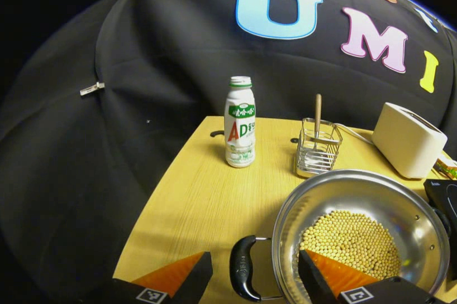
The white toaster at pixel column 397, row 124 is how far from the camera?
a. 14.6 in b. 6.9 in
a
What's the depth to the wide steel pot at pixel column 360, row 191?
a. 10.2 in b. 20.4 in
a
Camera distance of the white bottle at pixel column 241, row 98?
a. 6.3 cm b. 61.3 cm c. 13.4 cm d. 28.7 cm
d
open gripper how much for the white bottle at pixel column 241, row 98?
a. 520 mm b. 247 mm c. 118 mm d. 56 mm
d
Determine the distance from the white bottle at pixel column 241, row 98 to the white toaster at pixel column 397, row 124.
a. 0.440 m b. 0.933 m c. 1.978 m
a
